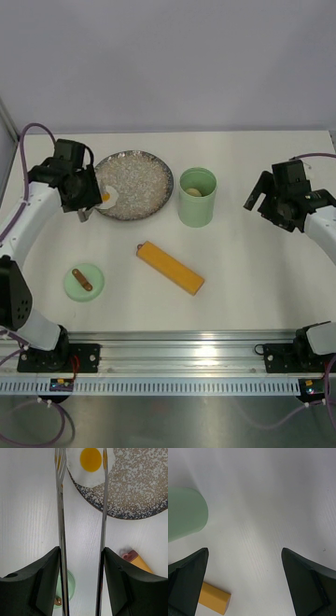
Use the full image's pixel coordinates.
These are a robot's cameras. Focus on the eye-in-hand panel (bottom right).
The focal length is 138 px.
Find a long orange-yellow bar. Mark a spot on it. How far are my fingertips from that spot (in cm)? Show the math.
Where the fingertips would meet: at (244, 551), depth ≈ 14.9 cm
Long orange-yellow bar: at (214, 598), depth ≈ 32.9 cm
Ahead = object depth − fingertip depth = 32.9 − 14.9 = 18.0 cm
Right of the fingertips ≈ -7.4 cm
Down from the fingertips ≈ 13.8 cm
Distance = √(ahead² + right² + down²) = √(18.0² + (-7.4)² + 13.8²) = 23.9 cm
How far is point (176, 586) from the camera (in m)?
0.084
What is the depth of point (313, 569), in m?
0.086
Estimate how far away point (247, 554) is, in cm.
30.0
